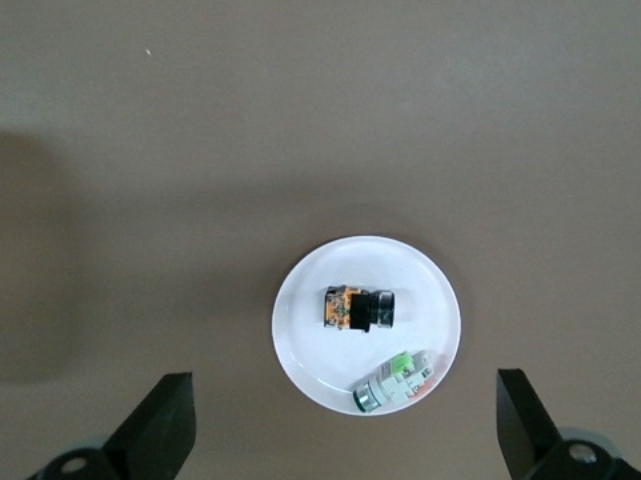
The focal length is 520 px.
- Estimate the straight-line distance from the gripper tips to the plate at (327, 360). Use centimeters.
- 37.8 cm
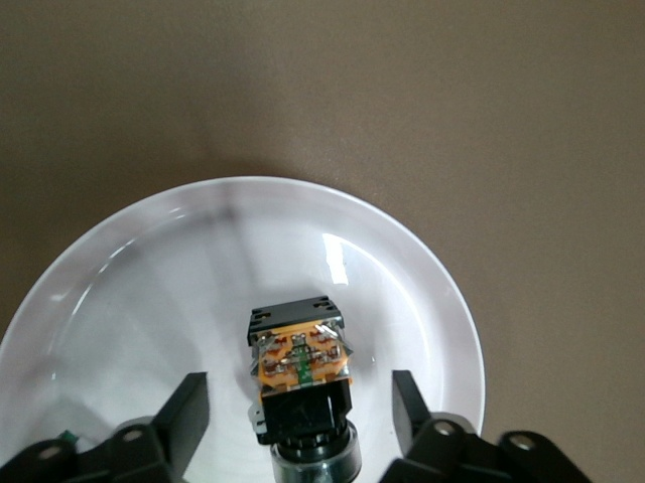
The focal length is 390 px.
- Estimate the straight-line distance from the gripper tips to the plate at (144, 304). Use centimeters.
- 7.1 cm
